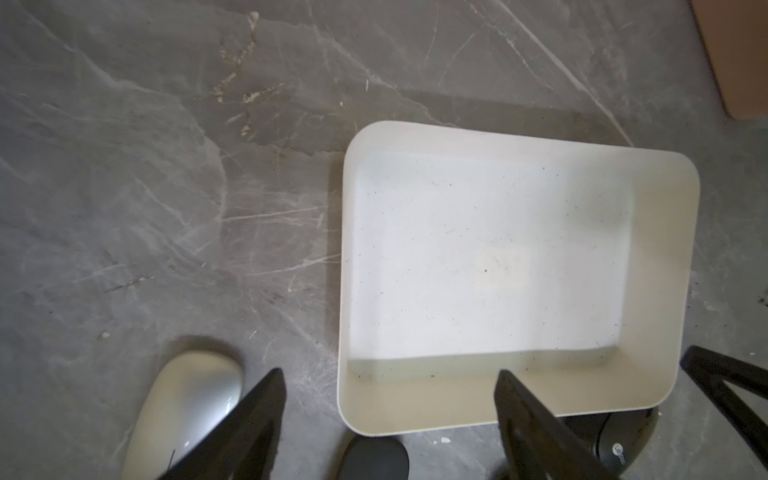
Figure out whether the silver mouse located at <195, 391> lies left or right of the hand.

left

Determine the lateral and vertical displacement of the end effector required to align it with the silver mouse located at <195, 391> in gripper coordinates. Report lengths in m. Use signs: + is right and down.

-0.132, 0.088

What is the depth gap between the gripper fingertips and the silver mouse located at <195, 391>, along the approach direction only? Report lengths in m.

0.059

